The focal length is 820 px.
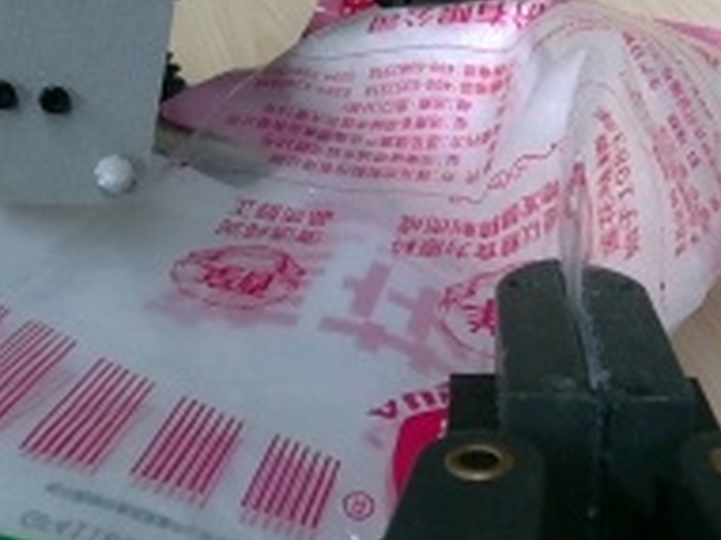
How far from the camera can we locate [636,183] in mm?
148

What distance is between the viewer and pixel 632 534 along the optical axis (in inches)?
3.02

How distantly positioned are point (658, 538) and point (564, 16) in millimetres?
115

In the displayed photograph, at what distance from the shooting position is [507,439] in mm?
74

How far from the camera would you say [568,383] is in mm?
79

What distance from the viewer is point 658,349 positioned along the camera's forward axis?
0.272ft

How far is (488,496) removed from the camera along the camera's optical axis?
6.6 centimetres

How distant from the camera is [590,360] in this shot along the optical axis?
83 mm

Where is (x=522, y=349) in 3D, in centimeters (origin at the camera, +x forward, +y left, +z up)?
(8.6, -1.7, -0.8)

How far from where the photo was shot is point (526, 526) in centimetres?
6.2

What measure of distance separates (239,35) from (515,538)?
0.326 m

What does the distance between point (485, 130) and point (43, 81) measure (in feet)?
0.258

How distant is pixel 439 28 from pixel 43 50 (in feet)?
0.262

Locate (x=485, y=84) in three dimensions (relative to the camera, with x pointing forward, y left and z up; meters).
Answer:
(0.164, -0.025, 0.037)

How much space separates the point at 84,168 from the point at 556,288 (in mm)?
73

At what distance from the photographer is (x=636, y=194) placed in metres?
0.148

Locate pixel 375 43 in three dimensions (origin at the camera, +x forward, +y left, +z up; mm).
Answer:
(177, -4, 48)

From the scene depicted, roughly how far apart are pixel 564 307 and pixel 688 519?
35 millimetres
